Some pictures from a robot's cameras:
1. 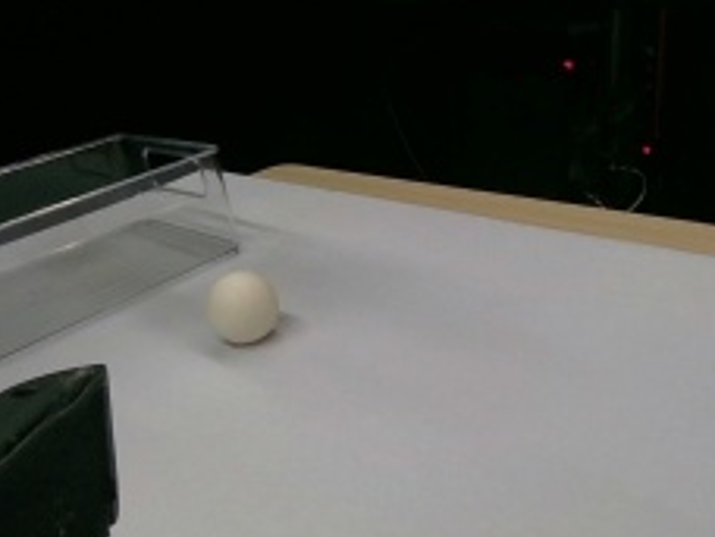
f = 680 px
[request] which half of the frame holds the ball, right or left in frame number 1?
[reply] Left.
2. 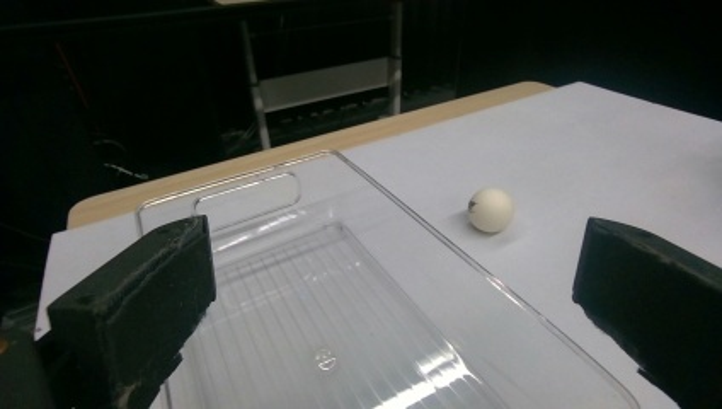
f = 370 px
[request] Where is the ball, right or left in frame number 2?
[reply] Right.
